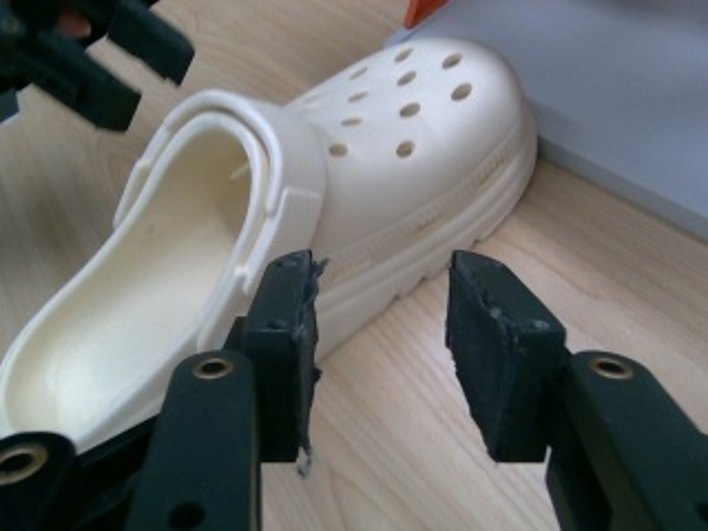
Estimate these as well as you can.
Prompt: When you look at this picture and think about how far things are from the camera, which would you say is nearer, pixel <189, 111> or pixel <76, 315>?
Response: Pixel <189, 111>.

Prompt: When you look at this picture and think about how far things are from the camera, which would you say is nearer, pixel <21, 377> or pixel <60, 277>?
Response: Pixel <21, 377>.

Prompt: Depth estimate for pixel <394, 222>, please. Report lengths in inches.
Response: Approximately 7.3 in.

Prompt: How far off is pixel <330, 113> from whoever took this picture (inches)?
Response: Approximately 7.6 in.

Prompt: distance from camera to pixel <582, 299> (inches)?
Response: Approximately 7.9 in.

